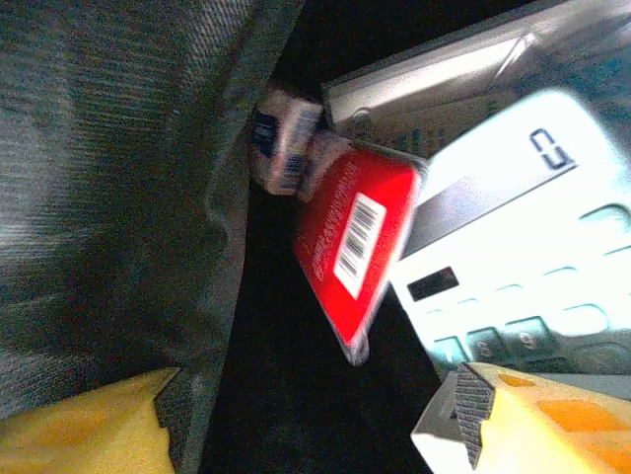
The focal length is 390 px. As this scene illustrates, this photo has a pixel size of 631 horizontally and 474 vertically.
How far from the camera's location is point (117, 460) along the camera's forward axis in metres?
0.06

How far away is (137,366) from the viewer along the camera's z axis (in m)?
0.09

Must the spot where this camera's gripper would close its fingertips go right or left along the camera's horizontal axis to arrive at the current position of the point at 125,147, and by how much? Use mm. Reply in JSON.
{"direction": "left", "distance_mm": 38}

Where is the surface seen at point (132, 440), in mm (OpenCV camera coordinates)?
(-33, 36, 67)

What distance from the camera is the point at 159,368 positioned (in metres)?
0.10

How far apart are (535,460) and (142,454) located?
69mm

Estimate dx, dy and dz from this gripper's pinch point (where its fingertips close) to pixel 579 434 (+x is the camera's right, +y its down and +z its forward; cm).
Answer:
(4.0, -0.4, -3.3)

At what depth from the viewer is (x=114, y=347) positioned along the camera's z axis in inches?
3.48

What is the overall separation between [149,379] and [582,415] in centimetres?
8.6

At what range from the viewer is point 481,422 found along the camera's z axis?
81 mm

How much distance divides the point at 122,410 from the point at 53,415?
0.041 feet

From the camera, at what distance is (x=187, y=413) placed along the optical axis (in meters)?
0.09

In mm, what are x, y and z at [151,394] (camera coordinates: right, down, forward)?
(-33, 31, 76)

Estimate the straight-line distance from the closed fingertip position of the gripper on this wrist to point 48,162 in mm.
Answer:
74

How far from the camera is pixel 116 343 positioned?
0.09m

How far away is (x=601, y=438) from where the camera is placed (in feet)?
0.20

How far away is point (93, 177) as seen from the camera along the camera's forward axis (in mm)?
72

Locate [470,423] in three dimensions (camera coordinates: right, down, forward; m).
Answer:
(0.035, 0.042, 0.087)

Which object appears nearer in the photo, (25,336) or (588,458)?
(588,458)

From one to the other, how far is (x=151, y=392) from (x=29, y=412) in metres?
0.02

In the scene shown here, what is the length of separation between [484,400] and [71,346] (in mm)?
89
